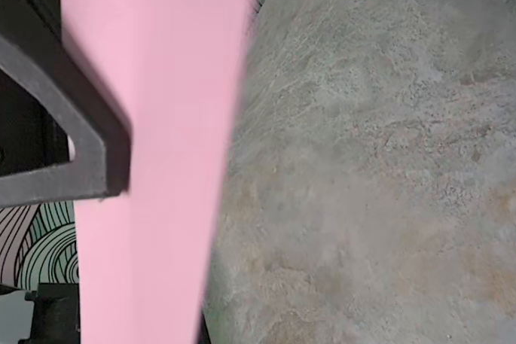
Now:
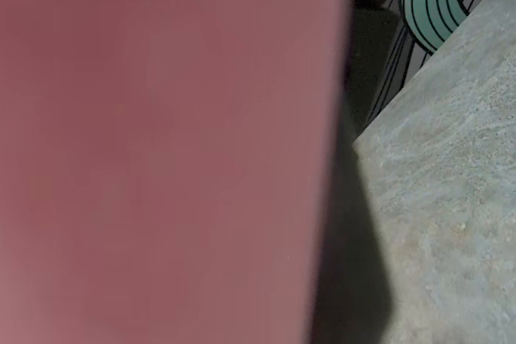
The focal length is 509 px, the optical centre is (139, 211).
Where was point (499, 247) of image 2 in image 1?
[296, 179]
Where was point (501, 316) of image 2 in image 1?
[301, 231]
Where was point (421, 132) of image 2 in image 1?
[243, 102]
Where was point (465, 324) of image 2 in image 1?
[282, 244]
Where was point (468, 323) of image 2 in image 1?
[283, 243]
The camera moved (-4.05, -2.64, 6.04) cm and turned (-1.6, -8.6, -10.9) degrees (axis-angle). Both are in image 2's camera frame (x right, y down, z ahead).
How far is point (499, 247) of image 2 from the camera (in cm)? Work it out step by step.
Same point in image 1: (296, 179)
Lens distortion: small
Without the rotation = (296, 179) rotated by (1.6, 8.6, 10.9) degrees = (389, 202)
Disparity in x = 389 - 499 = -110 px
Pixels from centre = 389 - 139 = 250 px
Depth = (focal length · move right - pixels from centre · move ahead) / disparity = (509 · (-4.05) - 250 · 6.04) / (-110) = (-2061.45 - 1510) / (-110) = -3571.45 / (-110) = 32.5 cm
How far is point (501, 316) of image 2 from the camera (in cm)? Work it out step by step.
Same point in image 1: (301, 231)
Lens distortion: small, but non-square pixels can throw off triangulation
Depth by eye ≈ 30.2 cm
